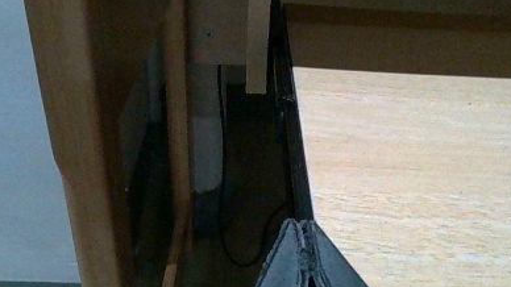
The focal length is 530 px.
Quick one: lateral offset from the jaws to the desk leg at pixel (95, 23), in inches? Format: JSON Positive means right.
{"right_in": -4.0}
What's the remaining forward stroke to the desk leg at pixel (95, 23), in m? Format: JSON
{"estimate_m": 0.231}
